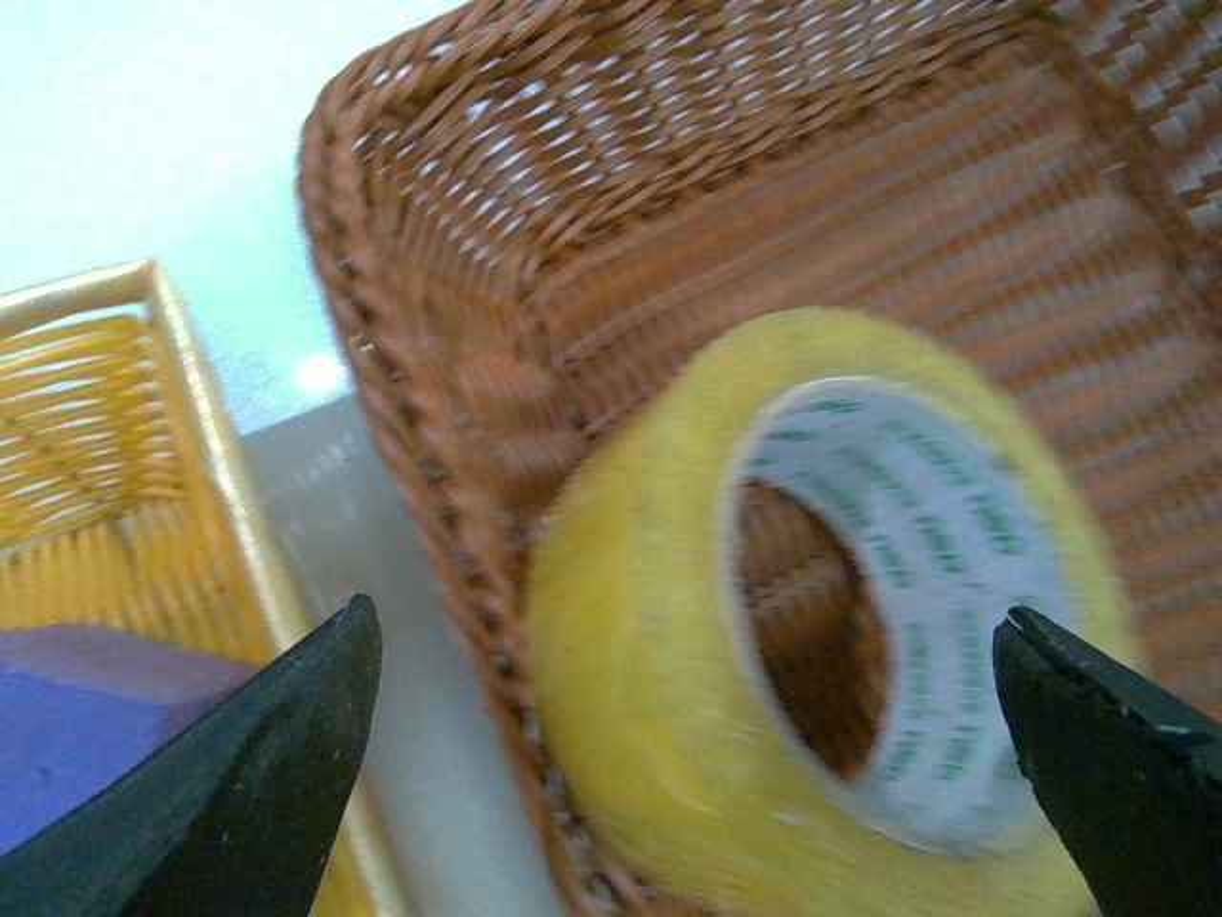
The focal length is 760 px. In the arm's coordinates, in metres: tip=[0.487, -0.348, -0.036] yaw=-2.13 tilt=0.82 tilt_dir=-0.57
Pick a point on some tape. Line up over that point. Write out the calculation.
Tape: pixel (640, 658)
Spot straight below the gripper: (659, 642)
Offset right in the picture ≈ -0.003 m
Offset up in the picture ≈ -0.002 m
Picture right, in the arm's axes = (cos(yaw), sin(yaw)) = (cos(-2.13), sin(-2.13)) = (-0.531, -0.848)
Picture up, in the arm's axes = (-sin(yaw), cos(yaw)) = (0.848, -0.531)
Move = offset right · picture right + offset up · picture up = -0.003 · (-0.531, -0.848) + (-0.002) · (0.848, -0.531) = (0.000, 0.004) m
Goal = tip + move = (0.487, -0.348) + (0.000, 0.004) = (0.487, -0.344) m
Length of the move = √(0.000² + 0.004²) = 0.004 m
Lined up before moving (within 0.02 m)? 0.004 < 0.02, so yes
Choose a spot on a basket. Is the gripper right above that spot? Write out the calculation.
Basket: pixel (478, 247)
Spot straight below the gripper: (659, 642)
Offset right in the picture ≈ -0.045 m
Offset up in the picture ≈ 0.113 m
Picture right, in the arm's axes = (cos(yaw), sin(yaw)) = (cos(-2.13), sin(-2.13)) = (-0.531, -0.848)
Picture up, in the arm's axes = (-sin(yaw), cos(yaw)) = (0.848, -0.531)
Move = offset right · picture right + offset up · picture up = -0.045 · (-0.531, -0.848) + 0.113 · (0.848, -0.531) = (0.120, -0.022) m
Goal = tip + move = (0.487, -0.348) + (0.120, -0.022) = (0.607, -0.370) m
Length of the move = √(0.120² + (-0.022)²) = 0.122 m
Lined up (within 0.02 m)? 0.122 ≥ 0.02, so no
